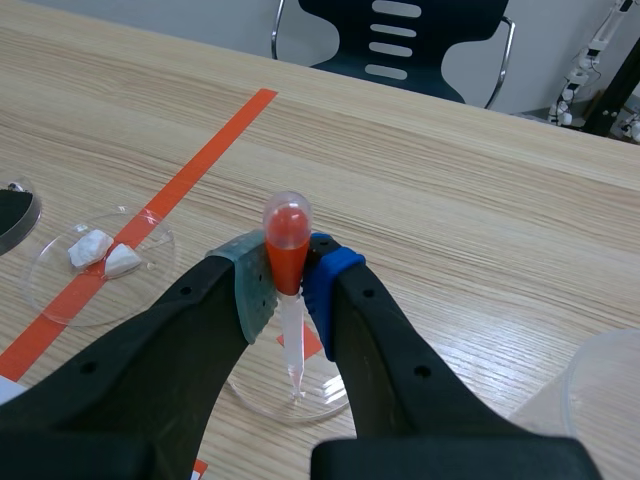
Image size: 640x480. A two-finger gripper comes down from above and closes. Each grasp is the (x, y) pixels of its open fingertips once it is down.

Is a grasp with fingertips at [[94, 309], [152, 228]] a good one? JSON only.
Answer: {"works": true}

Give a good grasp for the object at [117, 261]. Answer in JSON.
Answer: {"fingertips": [[108, 292], [138, 240]]}

